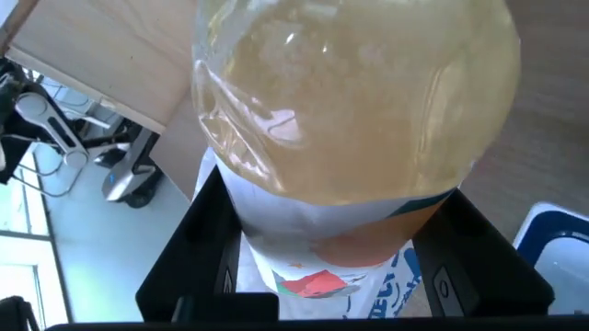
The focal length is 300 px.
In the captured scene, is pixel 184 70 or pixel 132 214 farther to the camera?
pixel 132 214

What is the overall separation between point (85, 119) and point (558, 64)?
254.4cm

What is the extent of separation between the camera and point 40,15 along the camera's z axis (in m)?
0.43

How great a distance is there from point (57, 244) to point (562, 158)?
2.74m

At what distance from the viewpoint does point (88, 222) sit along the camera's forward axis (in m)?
2.03

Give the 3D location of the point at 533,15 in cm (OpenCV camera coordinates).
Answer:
(24.6, -15.1, 30.3)

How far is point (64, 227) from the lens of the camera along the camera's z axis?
2.17 meters

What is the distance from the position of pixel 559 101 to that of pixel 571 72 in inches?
1.22

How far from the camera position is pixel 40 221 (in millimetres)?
2271

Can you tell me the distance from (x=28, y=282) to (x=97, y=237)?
1.787 feet

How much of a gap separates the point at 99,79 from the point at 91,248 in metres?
1.79

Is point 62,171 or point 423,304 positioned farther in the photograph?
point 62,171

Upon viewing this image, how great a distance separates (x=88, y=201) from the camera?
214.2cm

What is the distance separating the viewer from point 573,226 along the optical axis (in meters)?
0.21

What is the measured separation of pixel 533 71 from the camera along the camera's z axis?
11.07 inches

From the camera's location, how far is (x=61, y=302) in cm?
178.4

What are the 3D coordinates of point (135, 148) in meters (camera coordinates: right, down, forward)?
(-0.834, -0.077, 1.589)

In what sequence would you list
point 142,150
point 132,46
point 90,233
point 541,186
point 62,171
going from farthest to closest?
point 62,171 > point 90,233 > point 142,150 > point 132,46 > point 541,186

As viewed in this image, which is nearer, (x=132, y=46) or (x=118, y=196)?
(x=132, y=46)

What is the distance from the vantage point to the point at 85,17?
0.46 meters

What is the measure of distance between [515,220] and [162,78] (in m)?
0.58

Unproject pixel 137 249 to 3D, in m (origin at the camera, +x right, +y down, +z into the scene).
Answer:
(-0.855, 0.480, 1.645)

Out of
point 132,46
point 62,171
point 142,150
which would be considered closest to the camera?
point 132,46
